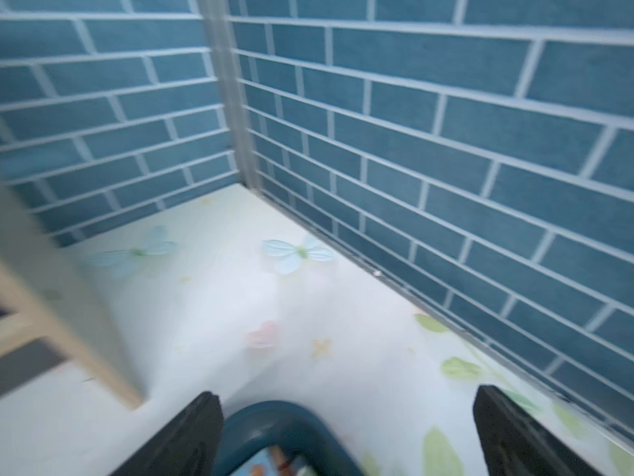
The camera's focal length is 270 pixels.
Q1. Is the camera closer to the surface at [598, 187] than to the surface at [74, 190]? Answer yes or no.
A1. Yes.

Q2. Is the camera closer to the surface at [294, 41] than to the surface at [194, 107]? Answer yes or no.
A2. Yes.

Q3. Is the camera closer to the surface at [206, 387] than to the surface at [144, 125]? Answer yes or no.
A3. Yes.

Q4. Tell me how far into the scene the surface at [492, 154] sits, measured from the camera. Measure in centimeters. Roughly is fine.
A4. 24 cm.

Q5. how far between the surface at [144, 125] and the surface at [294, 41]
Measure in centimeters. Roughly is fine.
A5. 29 cm.

